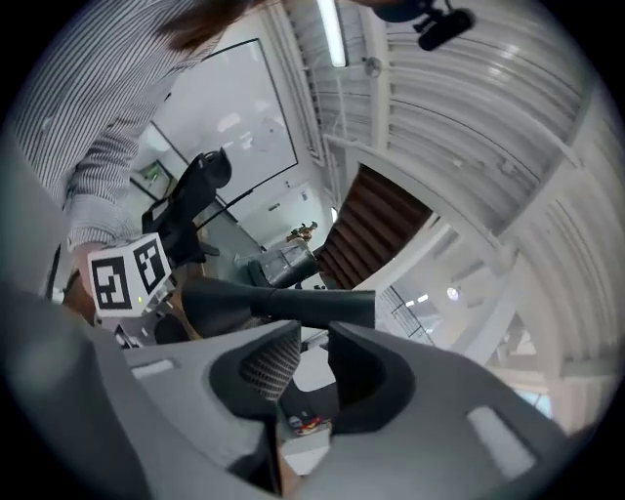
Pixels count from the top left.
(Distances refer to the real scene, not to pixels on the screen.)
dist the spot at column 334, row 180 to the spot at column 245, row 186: 2.09 m.
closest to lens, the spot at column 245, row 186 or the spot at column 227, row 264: The spot at column 245, row 186.
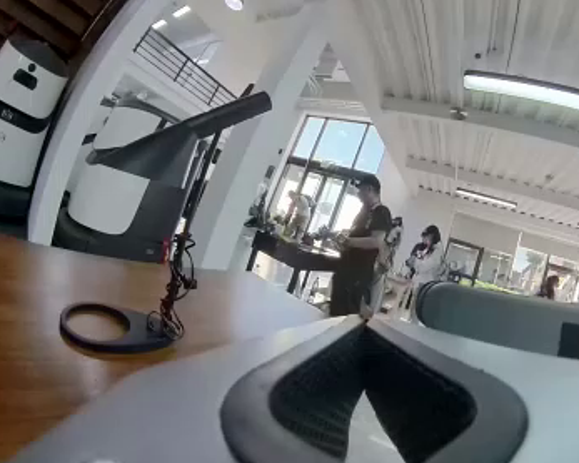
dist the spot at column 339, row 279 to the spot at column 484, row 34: 2.40 m.
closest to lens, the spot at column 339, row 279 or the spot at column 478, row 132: The spot at column 339, row 279.
